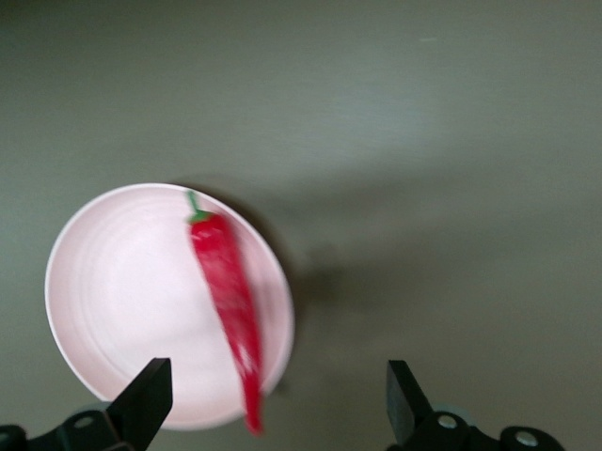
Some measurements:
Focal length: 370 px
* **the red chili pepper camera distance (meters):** 0.261
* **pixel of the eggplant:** not found
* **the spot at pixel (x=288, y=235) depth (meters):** 0.279
